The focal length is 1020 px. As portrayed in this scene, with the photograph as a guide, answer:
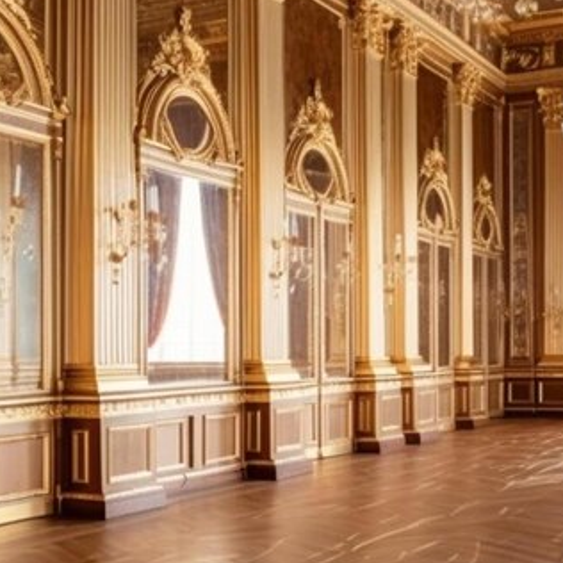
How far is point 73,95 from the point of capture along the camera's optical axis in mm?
6156

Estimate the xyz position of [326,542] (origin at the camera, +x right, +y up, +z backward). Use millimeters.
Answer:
(226, -1295, -4992)

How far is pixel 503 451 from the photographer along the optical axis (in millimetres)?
9228

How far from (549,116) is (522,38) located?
1088mm

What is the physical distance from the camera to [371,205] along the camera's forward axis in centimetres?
969

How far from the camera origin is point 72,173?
20.1ft

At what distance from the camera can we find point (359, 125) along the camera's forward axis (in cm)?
970

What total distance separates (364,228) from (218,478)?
3.27 m

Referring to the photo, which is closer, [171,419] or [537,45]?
[171,419]

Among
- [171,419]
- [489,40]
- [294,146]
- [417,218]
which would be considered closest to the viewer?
[171,419]

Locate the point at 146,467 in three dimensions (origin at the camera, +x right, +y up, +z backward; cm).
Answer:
(-83, -115, -626)

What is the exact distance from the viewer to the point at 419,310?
1096 centimetres

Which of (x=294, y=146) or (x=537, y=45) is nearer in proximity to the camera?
(x=294, y=146)

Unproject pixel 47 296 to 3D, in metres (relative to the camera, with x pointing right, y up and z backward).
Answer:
(-1.36, -0.09, -5.96)

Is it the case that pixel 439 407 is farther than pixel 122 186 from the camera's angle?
Yes

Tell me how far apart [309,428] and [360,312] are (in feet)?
5.11

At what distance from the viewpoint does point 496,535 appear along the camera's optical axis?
5.13 meters

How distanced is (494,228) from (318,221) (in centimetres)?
506

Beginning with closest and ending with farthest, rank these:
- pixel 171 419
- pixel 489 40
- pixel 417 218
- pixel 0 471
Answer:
1. pixel 0 471
2. pixel 171 419
3. pixel 417 218
4. pixel 489 40

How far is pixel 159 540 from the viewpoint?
5.12 meters

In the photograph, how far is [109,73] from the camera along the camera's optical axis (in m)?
6.27

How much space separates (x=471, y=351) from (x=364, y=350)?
2.93m

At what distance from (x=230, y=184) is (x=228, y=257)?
542mm
